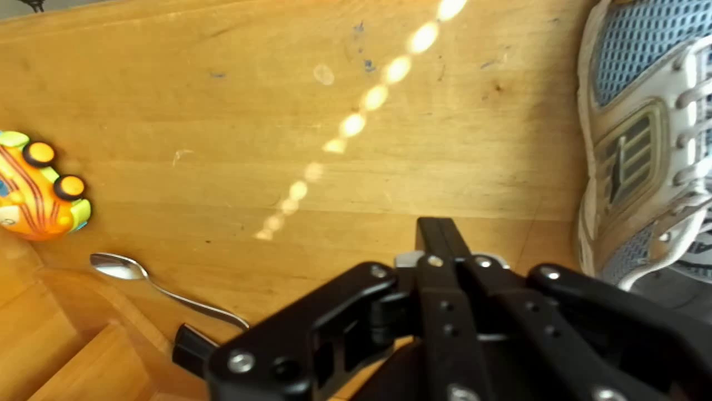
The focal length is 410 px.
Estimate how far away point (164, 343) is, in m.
0.560
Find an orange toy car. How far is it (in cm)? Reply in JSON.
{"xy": [39, 203], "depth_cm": 42.2}
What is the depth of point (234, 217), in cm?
41.5
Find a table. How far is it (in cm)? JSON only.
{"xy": [222, 184], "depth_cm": 39.6}
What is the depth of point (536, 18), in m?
0.254
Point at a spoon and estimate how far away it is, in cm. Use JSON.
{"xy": [123, 269], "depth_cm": 49.4}
